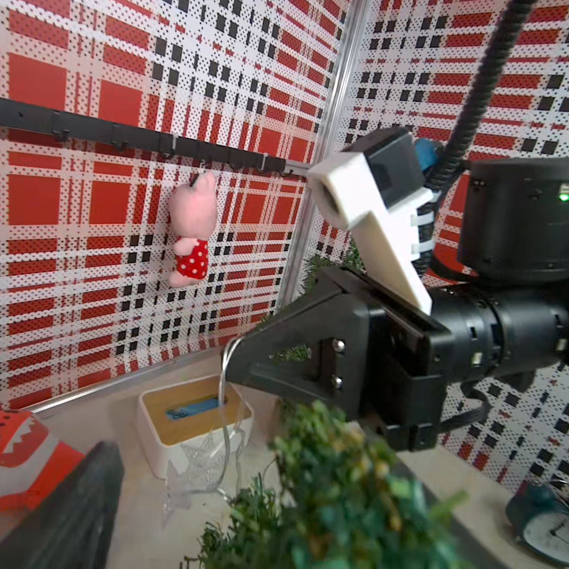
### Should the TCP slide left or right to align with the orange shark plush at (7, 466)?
left

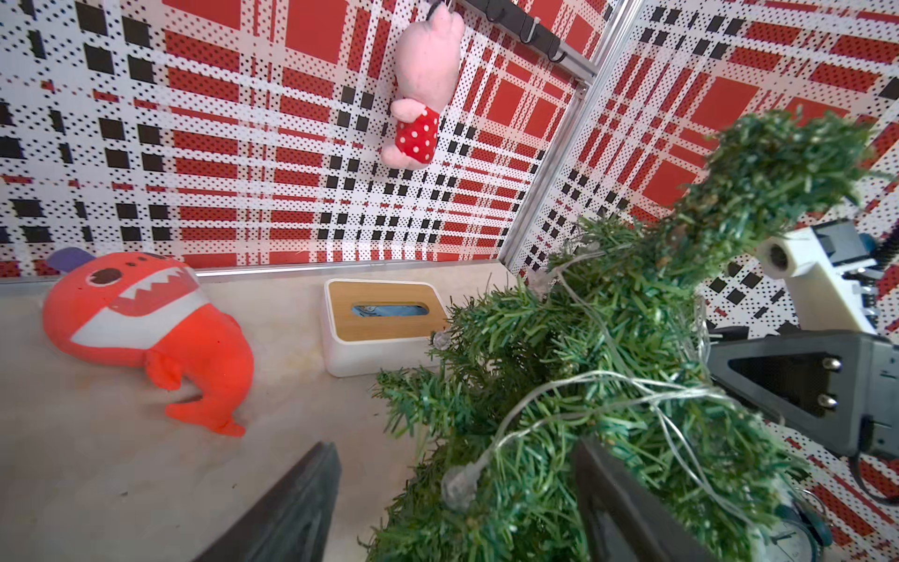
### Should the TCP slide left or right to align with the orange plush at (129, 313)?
left

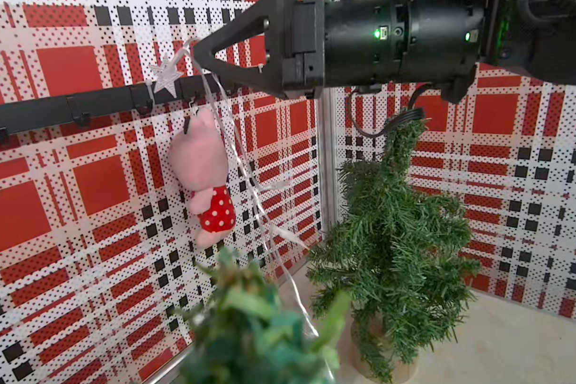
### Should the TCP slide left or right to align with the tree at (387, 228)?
right

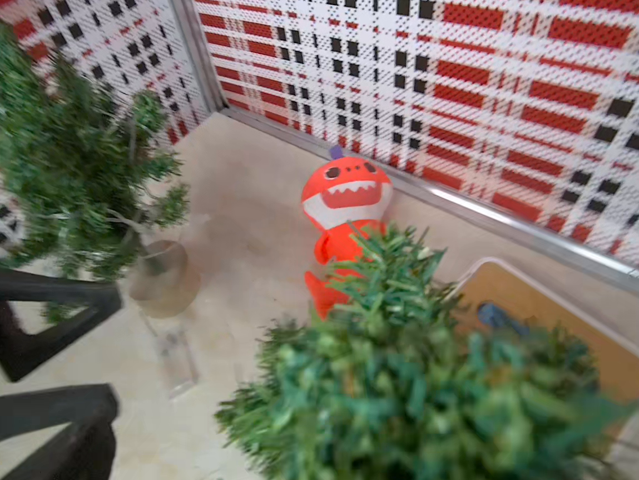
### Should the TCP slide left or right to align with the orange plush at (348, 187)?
right

